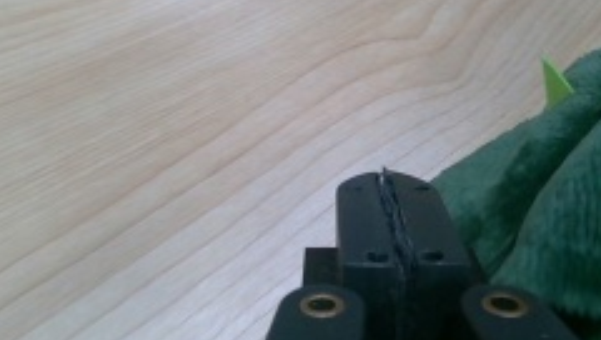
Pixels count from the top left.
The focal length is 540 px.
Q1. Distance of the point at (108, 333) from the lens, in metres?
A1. Around 0.159 metres

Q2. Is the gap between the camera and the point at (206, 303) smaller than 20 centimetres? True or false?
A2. True

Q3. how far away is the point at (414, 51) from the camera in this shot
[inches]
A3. Around 8.8 inches

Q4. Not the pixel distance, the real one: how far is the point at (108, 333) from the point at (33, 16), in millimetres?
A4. Around 128 millimetres

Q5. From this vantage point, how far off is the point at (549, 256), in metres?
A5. Around 0.093 metres

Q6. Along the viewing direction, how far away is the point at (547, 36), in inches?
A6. Around 9.3 inches

